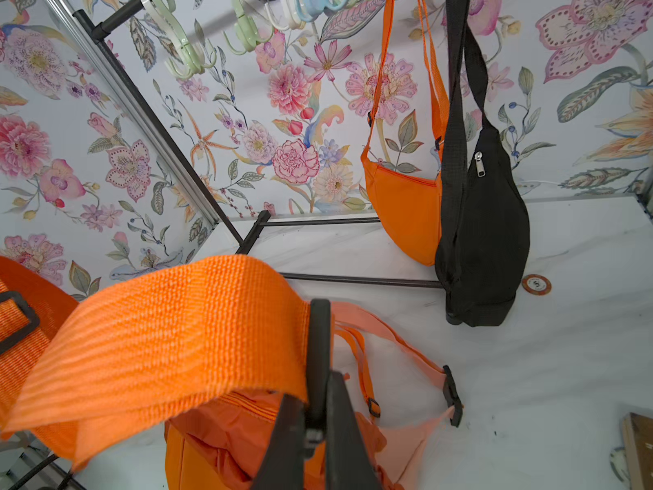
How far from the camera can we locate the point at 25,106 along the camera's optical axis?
0.584m

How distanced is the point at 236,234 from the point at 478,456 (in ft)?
2.235

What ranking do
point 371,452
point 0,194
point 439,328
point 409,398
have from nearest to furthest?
point 371,452, point 409,398, point 439,328, point 0,194

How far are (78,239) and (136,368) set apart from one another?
0.848m

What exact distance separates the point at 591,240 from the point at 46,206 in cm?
116.6

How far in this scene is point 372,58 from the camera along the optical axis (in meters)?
0.554

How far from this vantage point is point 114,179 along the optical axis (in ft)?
2.482

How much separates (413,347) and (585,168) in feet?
1.644

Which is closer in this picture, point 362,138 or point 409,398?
point 409,398

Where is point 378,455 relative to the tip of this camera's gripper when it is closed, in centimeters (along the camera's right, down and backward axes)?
(7.4, 22.0, -29.1)

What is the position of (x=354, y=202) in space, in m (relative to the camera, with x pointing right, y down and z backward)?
(0.080, -0.120, -0.818)

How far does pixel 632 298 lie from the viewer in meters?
0.440

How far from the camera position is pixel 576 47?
463 mm

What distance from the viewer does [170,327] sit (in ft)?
0.284

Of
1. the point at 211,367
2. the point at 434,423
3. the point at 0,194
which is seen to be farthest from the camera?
the point at 0,194

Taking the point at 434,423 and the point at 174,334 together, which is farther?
the point at 434,423

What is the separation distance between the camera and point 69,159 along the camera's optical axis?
0.661 meters

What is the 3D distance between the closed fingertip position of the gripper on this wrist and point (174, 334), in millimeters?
50

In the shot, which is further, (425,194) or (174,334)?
(425,194)

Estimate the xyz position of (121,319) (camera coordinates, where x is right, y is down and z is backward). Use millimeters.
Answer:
(-70, 23, -90)

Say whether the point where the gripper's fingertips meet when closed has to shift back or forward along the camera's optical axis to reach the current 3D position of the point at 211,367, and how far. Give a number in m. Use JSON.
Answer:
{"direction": "back", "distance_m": 0.019}

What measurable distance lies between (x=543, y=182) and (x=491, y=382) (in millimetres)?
450

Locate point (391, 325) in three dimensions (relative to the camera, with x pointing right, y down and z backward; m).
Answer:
(0.121, 0.140, -0.531)

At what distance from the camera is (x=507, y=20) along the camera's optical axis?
0.462 m

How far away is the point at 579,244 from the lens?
1.705ft

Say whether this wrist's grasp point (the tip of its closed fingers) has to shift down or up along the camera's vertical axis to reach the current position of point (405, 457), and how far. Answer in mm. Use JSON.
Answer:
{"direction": "down", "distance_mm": 213}

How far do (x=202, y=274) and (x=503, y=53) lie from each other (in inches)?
24.84
